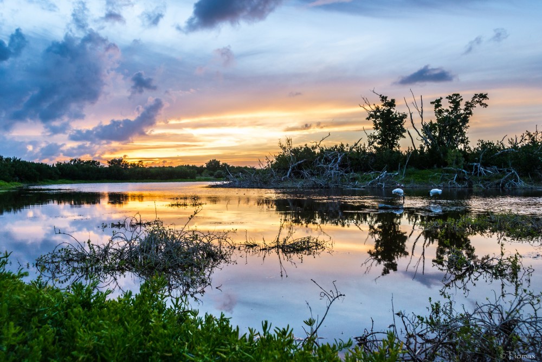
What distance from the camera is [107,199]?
3114 cm

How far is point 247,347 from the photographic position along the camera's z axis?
2795 millimetres

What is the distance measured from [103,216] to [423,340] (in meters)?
17.4

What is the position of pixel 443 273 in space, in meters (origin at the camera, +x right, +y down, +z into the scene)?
(3.65, 1.95, 8.23)

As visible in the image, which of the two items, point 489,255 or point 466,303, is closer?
point 466,303

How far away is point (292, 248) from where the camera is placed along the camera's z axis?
34.8 feet

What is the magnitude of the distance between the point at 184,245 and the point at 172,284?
1.70 meters

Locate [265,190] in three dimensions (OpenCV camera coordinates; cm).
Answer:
(-54, 96, 4056)

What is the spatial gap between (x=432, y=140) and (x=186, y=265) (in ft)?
152

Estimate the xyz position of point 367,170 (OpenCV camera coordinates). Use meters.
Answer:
(12.00, -1.35, 48.44)

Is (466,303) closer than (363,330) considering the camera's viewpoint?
No

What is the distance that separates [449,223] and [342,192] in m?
19.5

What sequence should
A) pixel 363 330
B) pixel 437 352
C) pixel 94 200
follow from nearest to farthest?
pixel 437 352 < pixel 363 330 < pixel 94 200

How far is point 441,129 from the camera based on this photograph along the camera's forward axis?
48781 mm

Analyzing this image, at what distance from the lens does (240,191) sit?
38812mm

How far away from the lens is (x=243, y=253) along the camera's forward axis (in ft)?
34.0

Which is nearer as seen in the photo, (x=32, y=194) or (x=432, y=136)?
(x=32, y=194)

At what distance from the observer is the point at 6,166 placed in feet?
186

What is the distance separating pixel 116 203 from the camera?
88.1 feet

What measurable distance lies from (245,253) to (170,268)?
2349 mm

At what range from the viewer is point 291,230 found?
528 inches

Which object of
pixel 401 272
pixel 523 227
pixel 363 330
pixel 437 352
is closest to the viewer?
pixel 437 352

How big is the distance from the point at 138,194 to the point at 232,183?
1216cm
